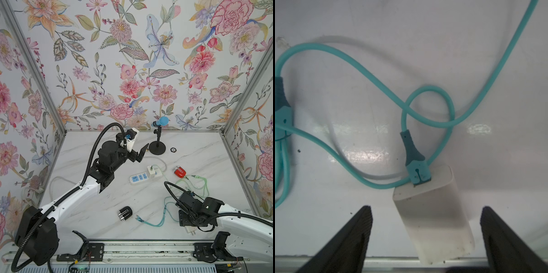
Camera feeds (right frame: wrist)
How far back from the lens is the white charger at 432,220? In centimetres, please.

~10.5 cm

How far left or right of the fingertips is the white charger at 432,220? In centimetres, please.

0.4 cm to the right

